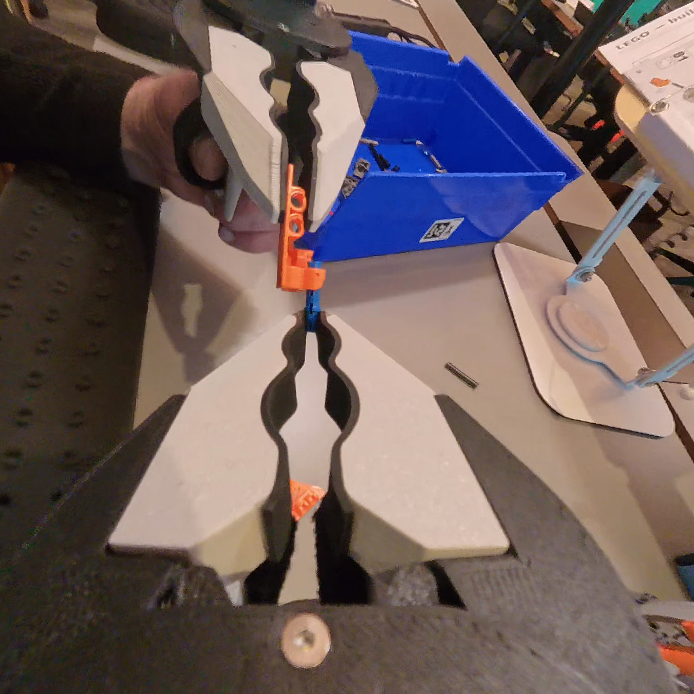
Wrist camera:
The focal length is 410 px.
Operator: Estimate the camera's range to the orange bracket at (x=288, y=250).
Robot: around 135mm
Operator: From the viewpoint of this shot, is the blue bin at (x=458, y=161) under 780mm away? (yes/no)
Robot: yes
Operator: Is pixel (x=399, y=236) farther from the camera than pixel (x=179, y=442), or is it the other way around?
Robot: pixel (x=399, y=236)
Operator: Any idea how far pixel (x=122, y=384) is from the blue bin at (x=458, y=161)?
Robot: around 486mm
